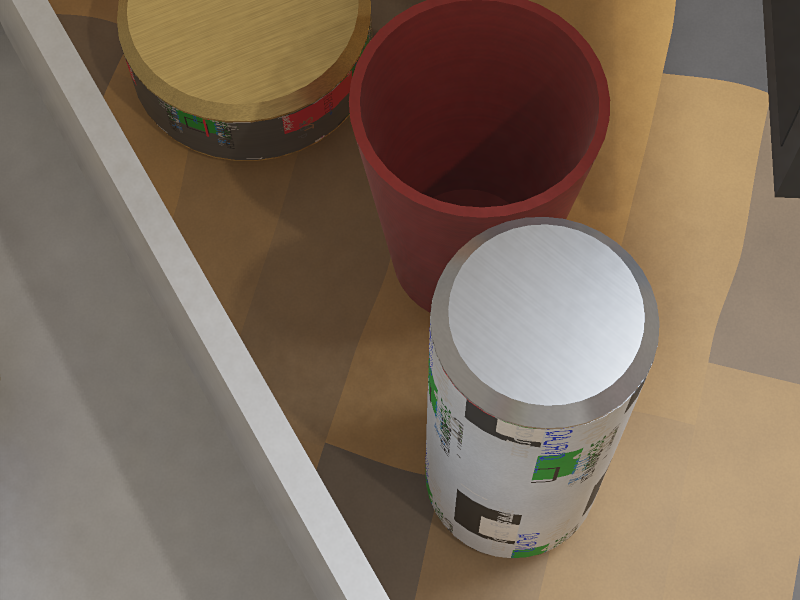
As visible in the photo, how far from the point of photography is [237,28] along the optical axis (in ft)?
1.595

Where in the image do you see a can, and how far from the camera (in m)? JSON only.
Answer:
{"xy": [532, 380], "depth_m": 0.332}

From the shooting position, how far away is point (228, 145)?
1.615ft

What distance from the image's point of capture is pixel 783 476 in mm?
461

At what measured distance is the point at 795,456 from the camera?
1.521 ft

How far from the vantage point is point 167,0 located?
0.491m

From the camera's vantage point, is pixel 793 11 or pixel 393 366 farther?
pixel 393 366

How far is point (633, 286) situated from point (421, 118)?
0.440ft

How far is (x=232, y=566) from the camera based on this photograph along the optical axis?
44.8 centimetres

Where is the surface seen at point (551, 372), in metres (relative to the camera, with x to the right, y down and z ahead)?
(0.034, 0.016, 0.333)

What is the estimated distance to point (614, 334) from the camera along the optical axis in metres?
0.336

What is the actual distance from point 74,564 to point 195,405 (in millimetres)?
61

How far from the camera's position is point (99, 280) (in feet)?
1.594

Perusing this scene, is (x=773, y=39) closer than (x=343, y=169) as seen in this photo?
Yes

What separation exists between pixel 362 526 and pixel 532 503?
0.082 m

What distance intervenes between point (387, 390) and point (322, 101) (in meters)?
0.097

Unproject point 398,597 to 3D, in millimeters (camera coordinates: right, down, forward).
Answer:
(0, 90, 447)

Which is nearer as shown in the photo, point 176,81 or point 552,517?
point 552,517
